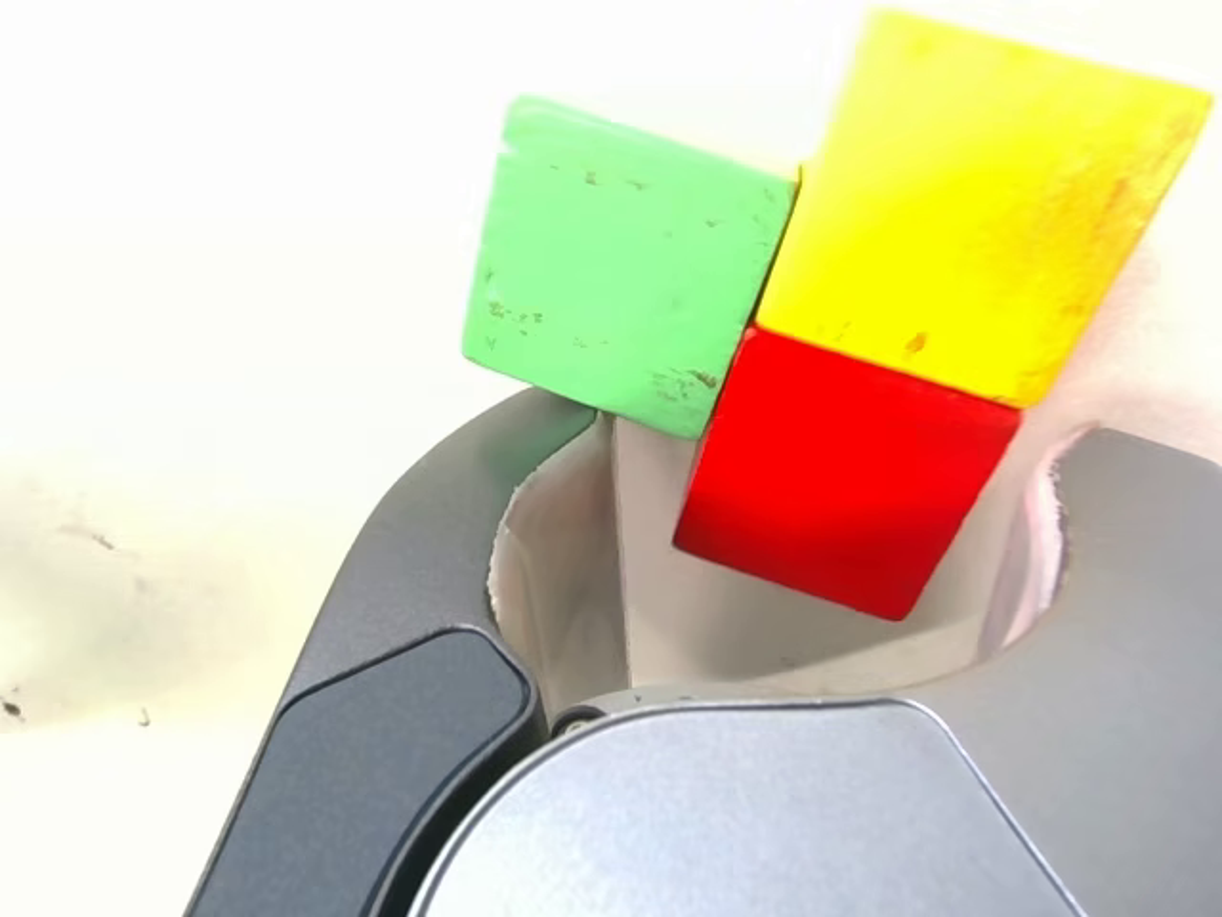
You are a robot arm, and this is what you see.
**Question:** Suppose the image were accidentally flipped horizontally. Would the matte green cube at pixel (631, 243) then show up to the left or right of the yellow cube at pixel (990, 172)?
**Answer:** right

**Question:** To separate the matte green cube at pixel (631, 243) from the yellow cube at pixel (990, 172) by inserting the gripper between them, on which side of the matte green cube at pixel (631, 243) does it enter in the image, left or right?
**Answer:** right

